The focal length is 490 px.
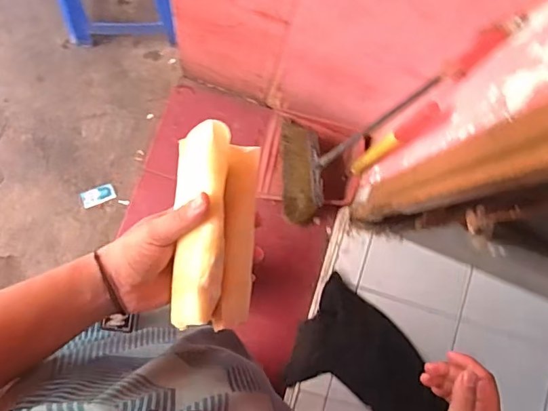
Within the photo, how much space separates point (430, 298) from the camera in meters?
1.39

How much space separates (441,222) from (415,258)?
0.27 metres

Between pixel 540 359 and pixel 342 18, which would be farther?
pixel 540 359

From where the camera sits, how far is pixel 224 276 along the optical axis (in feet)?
1.33

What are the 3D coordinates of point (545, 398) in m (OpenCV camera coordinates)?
(0.776, 0.551, 1.413)

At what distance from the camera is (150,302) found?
0.43 metres

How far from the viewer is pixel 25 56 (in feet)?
4.79

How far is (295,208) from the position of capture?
138.2 centimetres

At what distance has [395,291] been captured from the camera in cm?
139.6

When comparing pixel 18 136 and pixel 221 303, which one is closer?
pixel 221 303

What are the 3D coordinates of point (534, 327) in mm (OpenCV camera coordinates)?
(748, 351, 1419)

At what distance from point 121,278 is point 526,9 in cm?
68.5

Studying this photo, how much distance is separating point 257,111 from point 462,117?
0.69m

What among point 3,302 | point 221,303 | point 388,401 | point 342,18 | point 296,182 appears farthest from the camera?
point 296,182

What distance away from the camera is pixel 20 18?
1468mm

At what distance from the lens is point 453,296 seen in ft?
4.53

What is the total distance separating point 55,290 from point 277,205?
3.482 feet

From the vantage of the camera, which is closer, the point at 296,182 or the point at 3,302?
the point at 3,302

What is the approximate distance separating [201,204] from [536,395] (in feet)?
4.63

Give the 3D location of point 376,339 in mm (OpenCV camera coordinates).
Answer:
(269, 351, 1296)

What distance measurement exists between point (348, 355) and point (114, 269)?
102.6 cm

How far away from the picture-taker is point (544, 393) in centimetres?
142.4

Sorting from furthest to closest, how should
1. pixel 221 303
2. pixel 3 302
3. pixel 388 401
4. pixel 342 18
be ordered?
1. pixel 388 401
2. pixel 342 18
3. pixel 221 303
4. pixel 3 302
